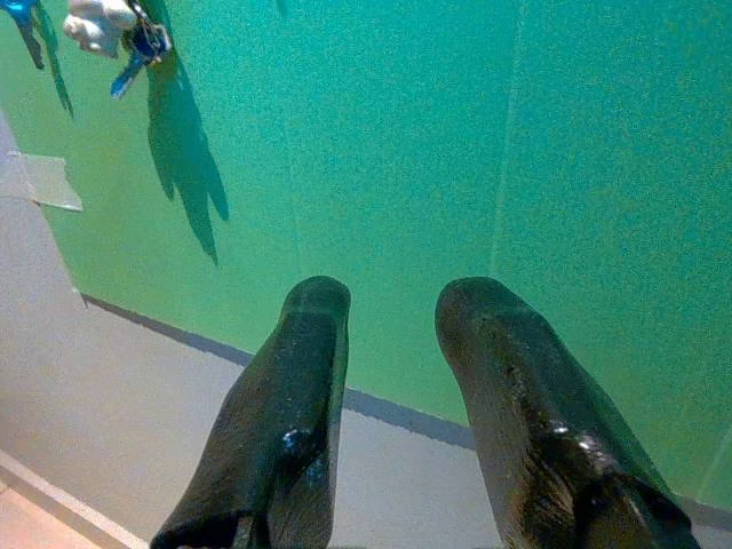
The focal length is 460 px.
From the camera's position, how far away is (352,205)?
24.5 cm

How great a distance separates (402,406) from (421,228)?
0.135 meters

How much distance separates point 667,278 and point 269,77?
0.206 meters

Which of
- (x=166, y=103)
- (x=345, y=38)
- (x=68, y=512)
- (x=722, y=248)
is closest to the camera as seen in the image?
(x=722, y=248)

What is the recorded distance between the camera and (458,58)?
18.7cm

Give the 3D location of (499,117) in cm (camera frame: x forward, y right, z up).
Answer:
(19.0, 5.5, 6.3)

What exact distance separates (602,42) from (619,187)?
5.4cm

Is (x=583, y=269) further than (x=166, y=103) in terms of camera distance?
No

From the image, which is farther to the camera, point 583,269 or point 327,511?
point 583,269

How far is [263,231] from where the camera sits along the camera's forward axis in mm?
285

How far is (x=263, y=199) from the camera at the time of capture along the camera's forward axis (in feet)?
0.896

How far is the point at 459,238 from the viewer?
224 mm

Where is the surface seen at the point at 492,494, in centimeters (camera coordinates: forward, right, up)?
(7.7, 2.1, -3.8)

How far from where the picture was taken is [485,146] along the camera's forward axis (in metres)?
0.198

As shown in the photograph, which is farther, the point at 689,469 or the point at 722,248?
the point at 689,469

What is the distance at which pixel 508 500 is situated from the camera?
2.73 inches

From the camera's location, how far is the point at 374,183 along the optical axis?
23.3 centimetres

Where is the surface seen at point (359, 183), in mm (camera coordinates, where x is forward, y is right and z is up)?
(237, -3, 44)

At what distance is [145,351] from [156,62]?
282mm

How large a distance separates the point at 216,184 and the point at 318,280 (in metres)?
0.214

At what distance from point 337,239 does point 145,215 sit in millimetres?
166

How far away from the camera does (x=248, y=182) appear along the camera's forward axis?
0.273 metres

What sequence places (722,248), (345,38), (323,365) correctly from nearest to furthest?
(323,365), (722,248), (345,38)
